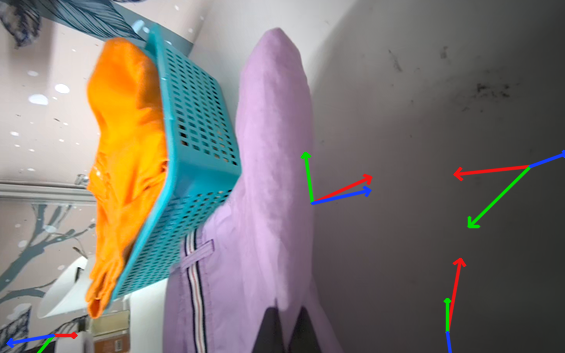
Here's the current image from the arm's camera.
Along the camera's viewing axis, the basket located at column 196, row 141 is 27.9 centimeters out.
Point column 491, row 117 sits 14.4 centimeters from the camera.
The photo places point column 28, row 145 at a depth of 65.4 centimeters.
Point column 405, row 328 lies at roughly 16.9 centimeters from the camera.
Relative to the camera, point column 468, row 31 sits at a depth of 15.5 centimeters.
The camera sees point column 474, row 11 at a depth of 15.4 centimeters.
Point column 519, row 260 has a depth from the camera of 13.2 centimeters.
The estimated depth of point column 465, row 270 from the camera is 14.8 centimeters.
